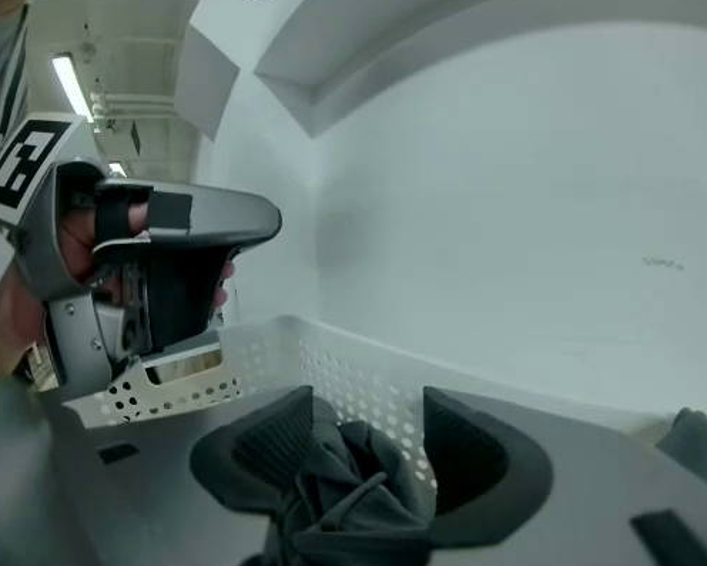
Point (550,280): less than 7.9 centimetres from camera?
No
Along the viewing direction, how far away is point (260,341) (centimeters)? Round it. Leave out the unit.
22
how far away is point (389,174) from the camera in this shot
(Unit: centimeters) Round it. Leave out the unit.
32
Guess how far point (250,188) is from the lens. (Unit: centimeters) Round it. Leave out the unit.
39
How far back from the lens is point (204,201) (centimeters)? Round it. Leave out the unit.
10
Between point (545,154) and point (228,154), which is further from where the shot was taken?
point (228,154)
Give me the direct distance from point (550,280) to point (204,201). (Unit: centimeters) Round it. Leave out the unit.
30
